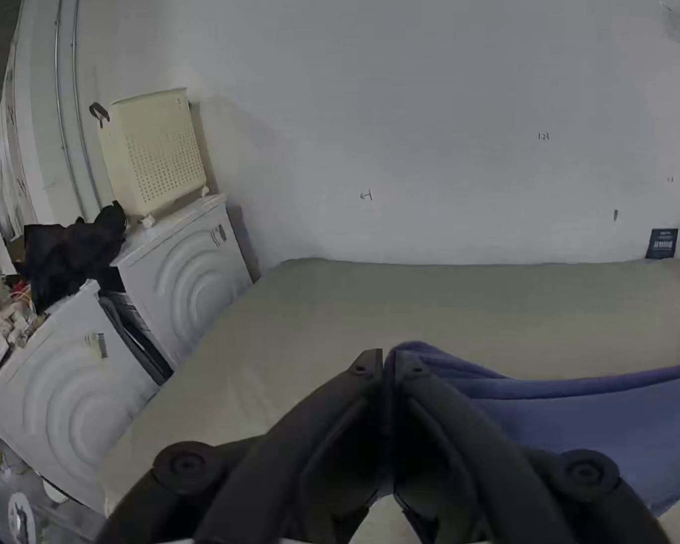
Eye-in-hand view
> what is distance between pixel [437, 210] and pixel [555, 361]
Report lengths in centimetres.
64.4 cm
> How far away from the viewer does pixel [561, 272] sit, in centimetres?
79.2 cm
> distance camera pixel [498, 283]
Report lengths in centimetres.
84.2 cm
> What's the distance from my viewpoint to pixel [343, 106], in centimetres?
86.1 cm
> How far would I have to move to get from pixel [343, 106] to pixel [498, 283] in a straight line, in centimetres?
81.5 cm
